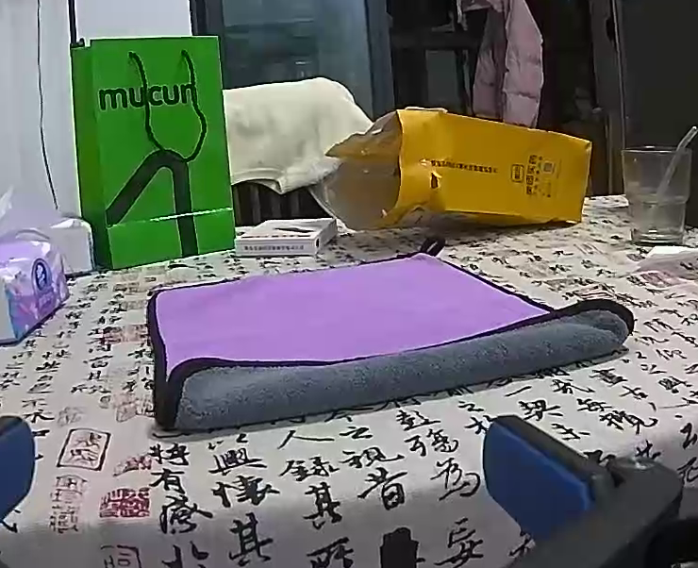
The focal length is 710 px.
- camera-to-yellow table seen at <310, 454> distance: no yellow table in this image
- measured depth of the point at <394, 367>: 39 cm
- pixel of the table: <310, 508>
